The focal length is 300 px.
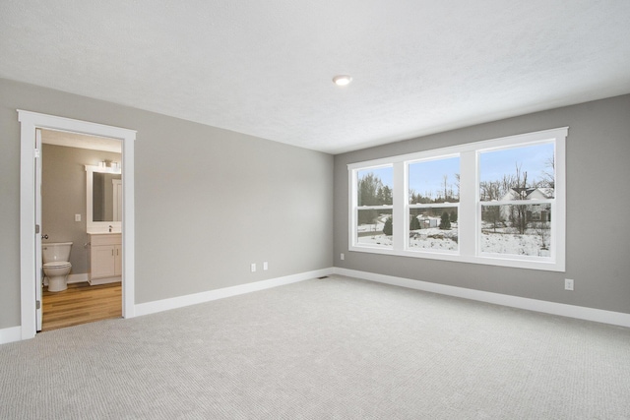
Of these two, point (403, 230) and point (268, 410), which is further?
point (403, 230)

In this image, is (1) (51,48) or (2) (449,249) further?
(2) (449,249)

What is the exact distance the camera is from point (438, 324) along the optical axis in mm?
3367

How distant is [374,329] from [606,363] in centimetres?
192

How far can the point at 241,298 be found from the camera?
443cm

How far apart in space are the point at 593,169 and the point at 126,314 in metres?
5.73

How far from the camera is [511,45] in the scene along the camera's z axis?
2.32 m

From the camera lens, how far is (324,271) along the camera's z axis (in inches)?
239

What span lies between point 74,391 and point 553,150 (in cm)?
539

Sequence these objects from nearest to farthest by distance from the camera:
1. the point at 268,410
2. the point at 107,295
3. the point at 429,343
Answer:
the point at 268,410 < the point at 429,343 < the point at 107,295

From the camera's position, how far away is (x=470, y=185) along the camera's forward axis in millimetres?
4410

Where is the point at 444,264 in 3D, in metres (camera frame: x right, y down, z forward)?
(2.01, 0.84, 4.64)

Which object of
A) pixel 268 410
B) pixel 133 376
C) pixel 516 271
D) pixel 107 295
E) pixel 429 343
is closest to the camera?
pixel 268 410

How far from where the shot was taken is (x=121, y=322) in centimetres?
346

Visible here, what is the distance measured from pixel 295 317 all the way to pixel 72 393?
211 centimetres

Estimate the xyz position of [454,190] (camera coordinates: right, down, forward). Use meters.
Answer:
(2.18, -0.31, 4.68)

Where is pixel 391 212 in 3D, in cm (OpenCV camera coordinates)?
(140, 5, 549)

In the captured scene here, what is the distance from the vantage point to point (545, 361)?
2.51m

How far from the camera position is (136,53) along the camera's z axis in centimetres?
244

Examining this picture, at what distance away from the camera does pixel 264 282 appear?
5004 mm

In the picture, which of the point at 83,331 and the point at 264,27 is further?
the point at 83,331

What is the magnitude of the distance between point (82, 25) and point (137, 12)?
1.56 ft

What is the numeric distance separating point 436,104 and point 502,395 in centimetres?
294
